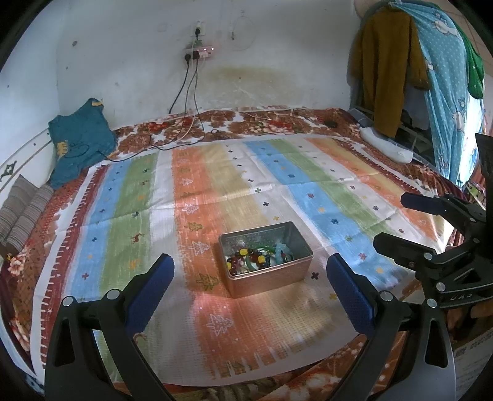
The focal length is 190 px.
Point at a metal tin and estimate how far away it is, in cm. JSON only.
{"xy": [250, 283], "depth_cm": 26.7}
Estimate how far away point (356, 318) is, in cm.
6.6
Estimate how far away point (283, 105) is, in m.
1.144
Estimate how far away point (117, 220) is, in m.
0.403
